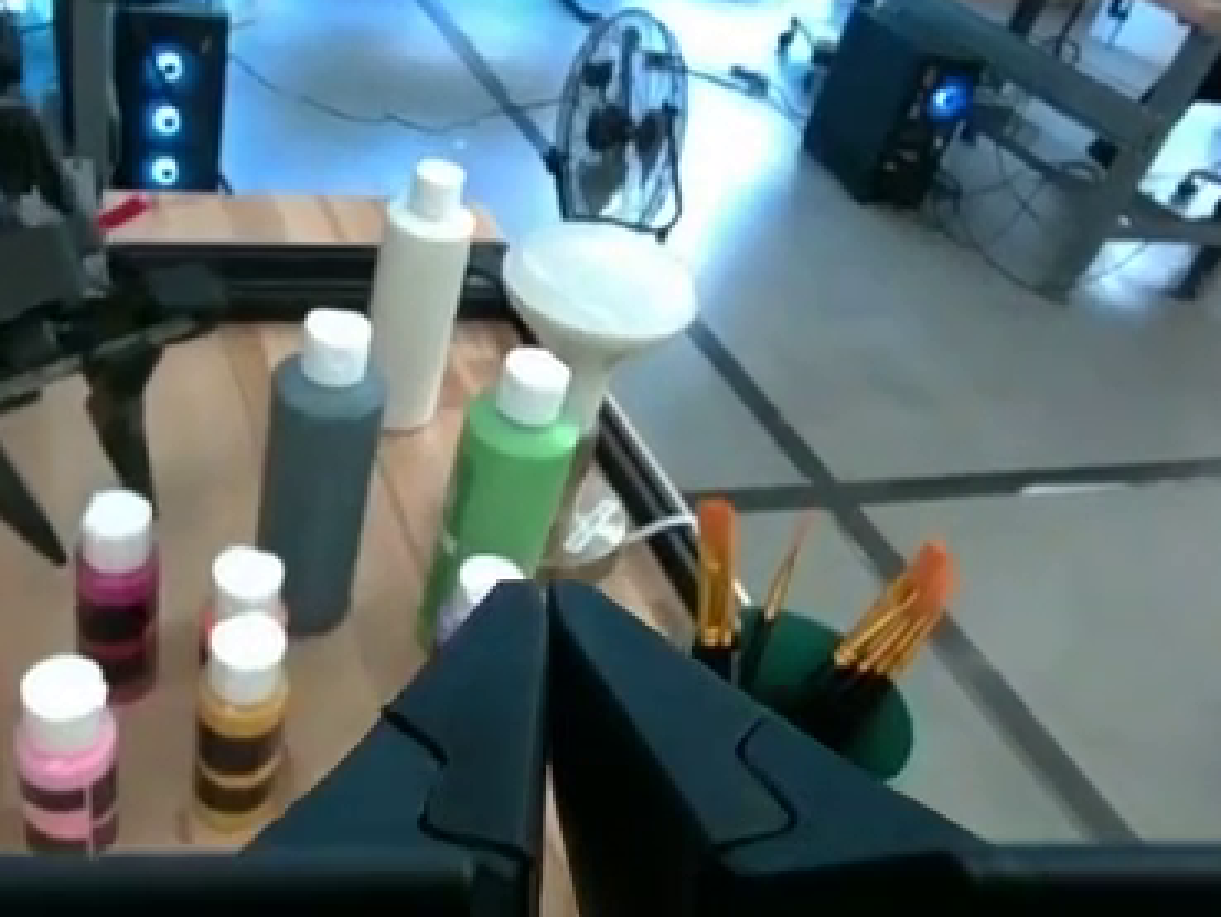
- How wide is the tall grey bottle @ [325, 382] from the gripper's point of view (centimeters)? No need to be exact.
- Something like 4cm.
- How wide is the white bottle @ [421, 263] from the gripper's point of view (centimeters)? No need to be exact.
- Something like 5cm.
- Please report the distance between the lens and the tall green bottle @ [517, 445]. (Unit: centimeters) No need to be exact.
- The tall green bottle @ [517, 445] sits about 44cm away.
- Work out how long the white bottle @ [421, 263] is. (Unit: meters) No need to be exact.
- Probably 0.16m.
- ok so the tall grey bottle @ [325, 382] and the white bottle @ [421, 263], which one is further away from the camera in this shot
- The white bottle is farther.
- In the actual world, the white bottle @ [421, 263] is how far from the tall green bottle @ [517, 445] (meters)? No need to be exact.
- That's roughly 0.18m.
